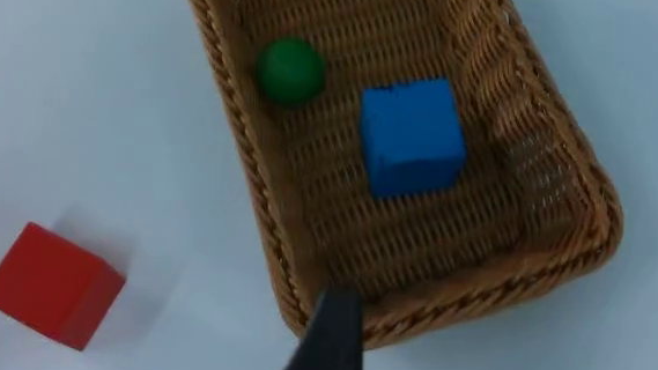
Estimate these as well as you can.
Q1. Name the side of the blue block near (411, 125) where the red cube near (51, 285) is, right or left.
A1. left

Q2. If this photo were rotated 90 degrees counterclockwise, would the red cube near (51, 285) end up below or above the blue block near (411, 125)?
A2. below

